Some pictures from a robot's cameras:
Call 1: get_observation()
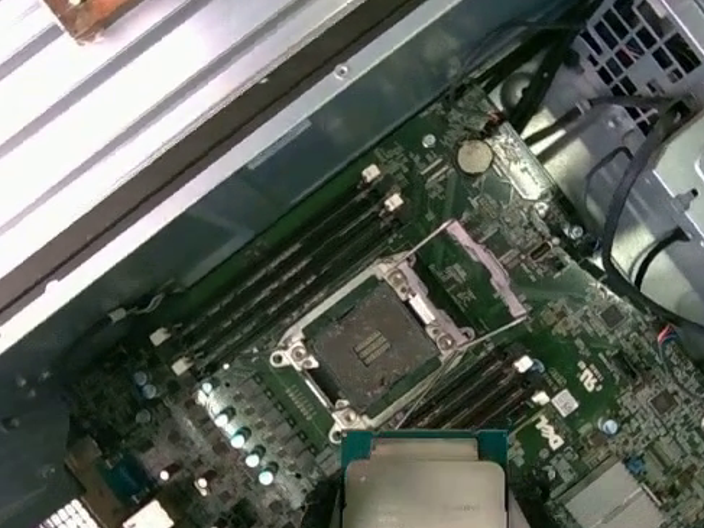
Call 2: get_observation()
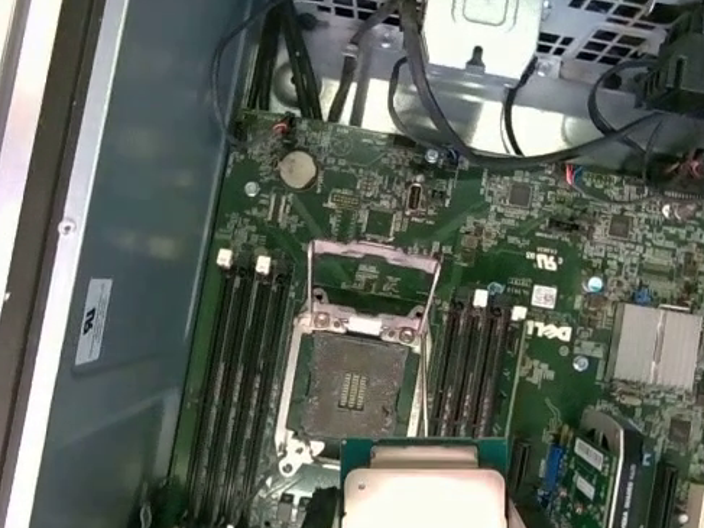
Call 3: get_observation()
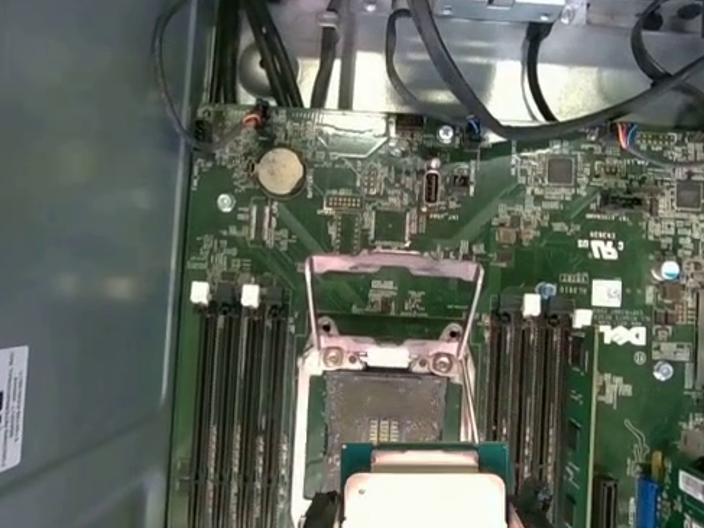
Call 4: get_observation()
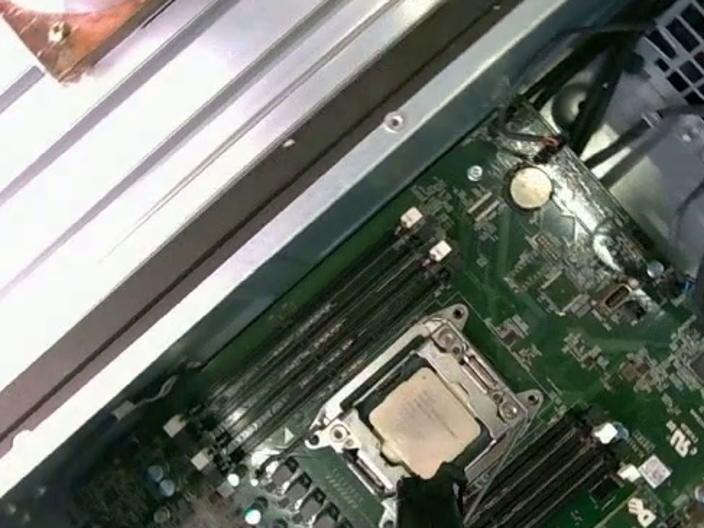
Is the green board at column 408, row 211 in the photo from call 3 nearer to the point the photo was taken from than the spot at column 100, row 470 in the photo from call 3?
no

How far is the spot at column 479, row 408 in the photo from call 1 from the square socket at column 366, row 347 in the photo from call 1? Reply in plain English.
Just about 73 millimetres.

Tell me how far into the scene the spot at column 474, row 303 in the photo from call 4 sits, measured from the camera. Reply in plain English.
The spot at column 474, row 303 in the photo from call 4 sits about 281 millimetres away.

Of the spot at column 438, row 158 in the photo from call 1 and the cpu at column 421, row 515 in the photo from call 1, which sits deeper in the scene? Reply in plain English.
Looks like the spot at column 438, row 158 in the photo from call 1.

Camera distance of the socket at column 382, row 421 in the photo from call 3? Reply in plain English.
About 243 millimetres.

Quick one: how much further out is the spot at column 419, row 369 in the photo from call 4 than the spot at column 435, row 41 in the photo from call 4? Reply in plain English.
By about 140 millimetres.

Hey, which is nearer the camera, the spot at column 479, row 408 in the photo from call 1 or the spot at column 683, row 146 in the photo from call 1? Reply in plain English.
That's the spot at column 683, row 146 in the photo from call 1.

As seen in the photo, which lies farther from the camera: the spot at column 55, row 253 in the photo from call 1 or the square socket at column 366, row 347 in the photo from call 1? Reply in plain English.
Looks like the square socket at column 366, row 347 in the photo from call 1.

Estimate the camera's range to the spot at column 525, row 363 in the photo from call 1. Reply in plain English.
It's about 308 millimetres away.

